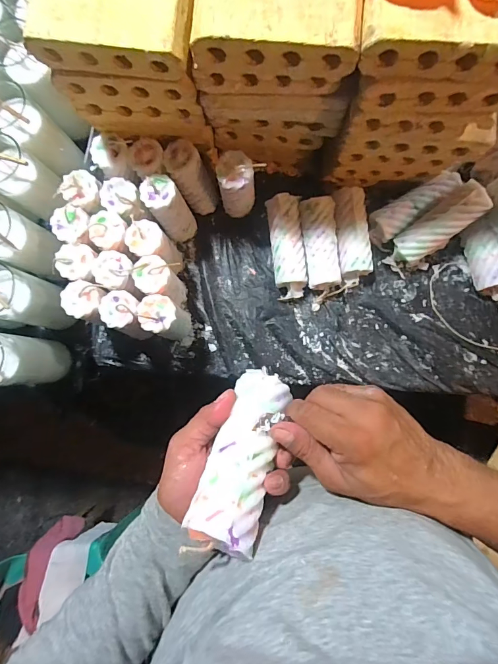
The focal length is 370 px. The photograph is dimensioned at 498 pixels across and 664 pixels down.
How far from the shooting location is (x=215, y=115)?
1.580ft

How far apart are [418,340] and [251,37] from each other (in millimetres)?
470

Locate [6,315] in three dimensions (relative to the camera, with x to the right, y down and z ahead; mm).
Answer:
(-325, -22, 501)

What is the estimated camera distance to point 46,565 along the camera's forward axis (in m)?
0.949

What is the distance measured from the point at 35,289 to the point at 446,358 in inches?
24.80

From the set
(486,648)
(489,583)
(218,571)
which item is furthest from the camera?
(218,571)

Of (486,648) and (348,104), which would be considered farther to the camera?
(348,104)

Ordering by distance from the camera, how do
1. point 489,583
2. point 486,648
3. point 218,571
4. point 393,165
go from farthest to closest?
point 393,165
point 218,571
point 489,583
point 486,648

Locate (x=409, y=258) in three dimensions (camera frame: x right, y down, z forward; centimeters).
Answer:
(25.3, -11.6, 58.8)

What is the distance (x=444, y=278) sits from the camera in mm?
615

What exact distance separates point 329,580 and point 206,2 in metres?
0.491

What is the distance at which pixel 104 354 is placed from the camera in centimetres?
62.9

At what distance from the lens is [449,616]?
0.217 m

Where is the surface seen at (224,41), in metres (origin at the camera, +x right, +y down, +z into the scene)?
(-0.024, -0.280, 0.360)

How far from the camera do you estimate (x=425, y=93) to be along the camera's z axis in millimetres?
400

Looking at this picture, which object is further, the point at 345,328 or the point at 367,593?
the point at 345,328

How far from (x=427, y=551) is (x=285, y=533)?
0.098 metres

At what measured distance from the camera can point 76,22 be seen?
0.369 meters

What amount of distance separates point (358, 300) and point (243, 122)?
1.053 feet

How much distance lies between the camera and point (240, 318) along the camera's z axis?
629mm

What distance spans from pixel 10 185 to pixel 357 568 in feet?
1.993

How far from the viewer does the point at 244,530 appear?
0.262 metres

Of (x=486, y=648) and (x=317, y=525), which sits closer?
(x=486, y=648)
